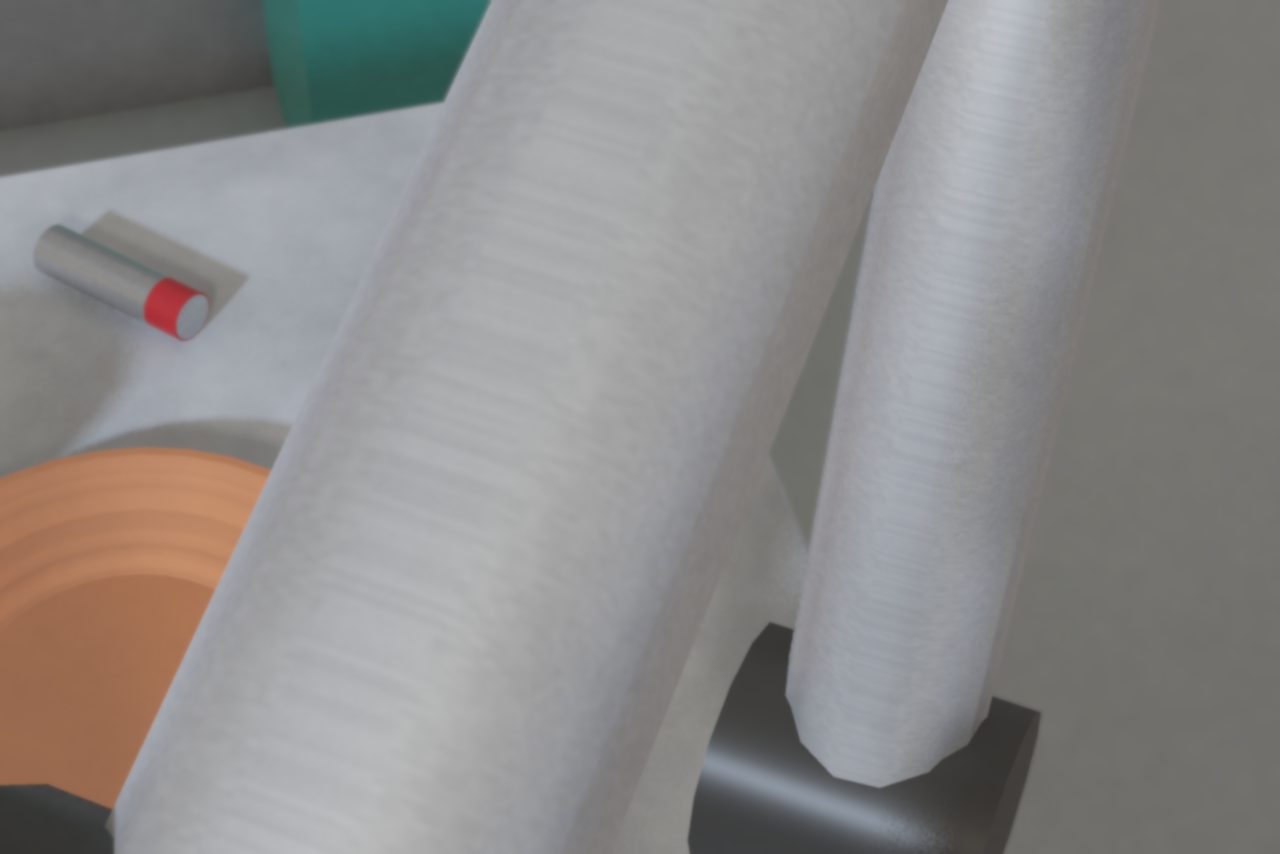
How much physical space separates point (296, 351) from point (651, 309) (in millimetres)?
589

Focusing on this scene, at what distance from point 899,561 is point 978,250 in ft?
0.249

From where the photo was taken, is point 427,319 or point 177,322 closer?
point 427,319

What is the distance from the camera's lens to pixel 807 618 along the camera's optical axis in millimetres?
527

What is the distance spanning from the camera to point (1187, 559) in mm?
1904

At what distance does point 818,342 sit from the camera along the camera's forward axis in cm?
207.6

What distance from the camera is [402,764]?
214mm

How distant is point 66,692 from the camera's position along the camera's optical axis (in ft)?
2.301

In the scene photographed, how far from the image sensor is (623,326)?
22.9 cm

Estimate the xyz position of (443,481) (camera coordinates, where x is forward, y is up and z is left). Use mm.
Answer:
(223, -5, 19)

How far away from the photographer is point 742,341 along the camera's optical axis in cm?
23.6

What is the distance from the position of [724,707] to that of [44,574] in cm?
27.7

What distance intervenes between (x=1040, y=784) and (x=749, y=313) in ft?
5.143

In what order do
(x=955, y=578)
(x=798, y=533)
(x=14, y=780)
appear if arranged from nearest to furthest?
(x=955, y=578) < (x=14, y=780) < (x=798, y=533)

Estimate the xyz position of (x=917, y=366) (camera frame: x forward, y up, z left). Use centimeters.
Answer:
(47.5, 1.2, -5.6)

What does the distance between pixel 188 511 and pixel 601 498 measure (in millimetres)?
532

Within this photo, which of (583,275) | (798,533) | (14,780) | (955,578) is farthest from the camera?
(798,533)

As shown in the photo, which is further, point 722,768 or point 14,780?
point 14,780

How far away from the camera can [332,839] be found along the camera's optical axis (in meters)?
0.211

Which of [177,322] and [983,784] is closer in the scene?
[983,784]

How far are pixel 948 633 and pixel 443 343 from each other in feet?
0.978

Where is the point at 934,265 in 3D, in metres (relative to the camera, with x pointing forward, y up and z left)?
(0.464, 0.032, -0.058)

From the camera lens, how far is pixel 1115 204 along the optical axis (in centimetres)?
220.4
